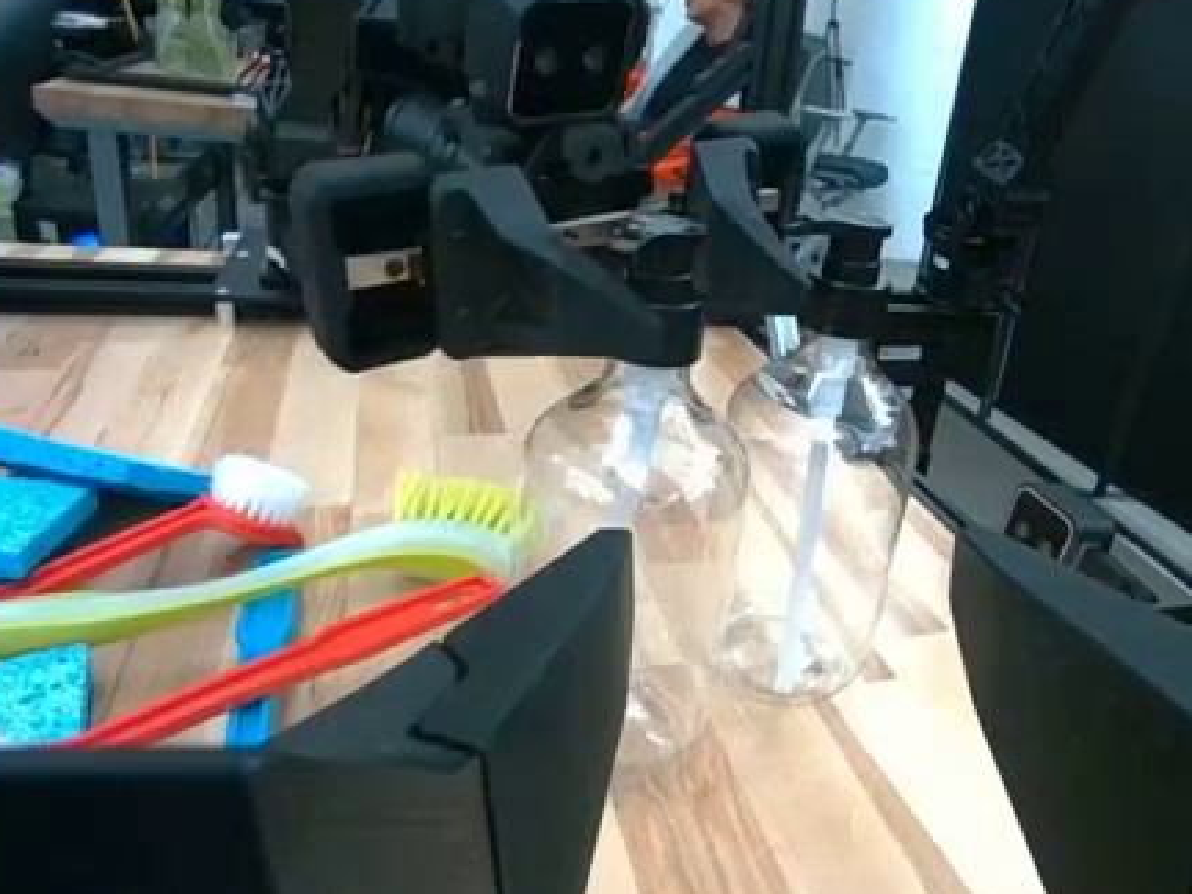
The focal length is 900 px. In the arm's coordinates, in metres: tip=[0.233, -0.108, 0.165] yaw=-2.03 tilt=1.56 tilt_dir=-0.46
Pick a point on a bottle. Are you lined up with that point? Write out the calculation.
Bottle: pixel (818, 415)
Where the gripper would land, going straight down: below the picture
Gap right in the picture: about 0.029 m
Gap up in the picture: about 0.202 m
Picture right, in the arm's axes = (cos(yaw), sin(yaw)) = (cos(-2.03), sin(-2.03)) = (-0.443, -0.896)
Picture up, in the arm's axes = (-sin(yaw), cos(yaw)) = (0.896, -0.443)
Move = gap right * picture right + gap up * picture up = 0.029 * (-0.443, -0.896) + 0.202 * (0.896, -0.443) = (0.168, -0.115) m
New position = tip + move = (0.233, -0.108) + (0.168, -0.115) = (0.401, -0.223) m
Distance to move = sqrt(0.168^2 + (-0.115)^2) = 0.204 m
Lined up (within 0.02 m)? 0.204 >= 0.02, so no
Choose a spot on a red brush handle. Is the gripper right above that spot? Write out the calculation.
Red brush handle: pixel (360, 636)
Where the gripper would land, going straight down: below the picture
Gap right in the picture: about -0.133 m
Gap up in the picture: about 0.188 m
Picture right, in the arm's axes = (cos(yaw), sin(yaw)) = (cos(-2.03), sin(-2.03)) = (-0.443, -0.896)
Picture up, in the arm's axes = (-sin(yaw), cos(yaw)) = (0.896, -0.443)
Move = gap right * picture right + gap up * picture up = -0.133 * (-0.443, -0.896) + 0.188 * (0.896, -0.443) = (0.227, 0.036) m
New position = tip + move = (0.233, -0.108) + (0.227, 0.036) = (0.460, -0.072) m
Distance to move = sqrt(0.227^2 + 0.036^2) = 0.230 m
Lined up (within 0.02 m)? 0.230 >= 0.02, so no
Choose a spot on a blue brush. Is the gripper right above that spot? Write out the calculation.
Blue brush: pixel (4, 448)
Where the gripper would land, going straight down: below the picture
Gap right in the picture: about -0.324 m
Gap up in the picture: about 0.272 m
Picture right, in the arm's axes = (cos(yaw), sin(yaw)) = (cos(-2.03), sin(-2.03)) = (-0.443, -0.896)
Picture up, in the arm's axes = (-sin(yaw), cos(yaw)) = (0.896, -0.443)
Move = gap right * picture right + gap up * picture up = -0.324 * (-0.443, -0.896) + 0.272 * (0.896, -0.443) = (0.387, 0.170) m
New position = tip + move = (0.233, -0.108) + (0.387, 0.170) = (0.620, 0.062) m
Distance to move = sqrt(0.387^2 + 0.170^2) = 0.423 m
Lined up (within 0.02 m)? 0.423 >= 0.02, so no
